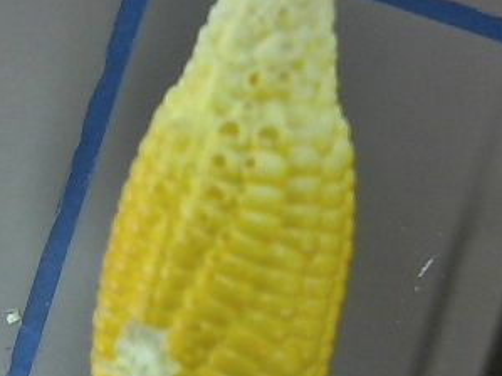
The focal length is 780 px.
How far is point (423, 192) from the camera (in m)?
0.338
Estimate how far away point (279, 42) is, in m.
0.124
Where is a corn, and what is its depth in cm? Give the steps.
Pixel: (230, 234)
Edge pixels: (110, 239), (343, 290)
Apparent span = √((343 − 110)² + (290 − 239)²) = 239 px
Physical span ≈ 4.2 cm
Depth = focal length × physical span / apparent span = 780 × 4.2 / 239 = 13.7 cm
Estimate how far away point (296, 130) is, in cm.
12.4
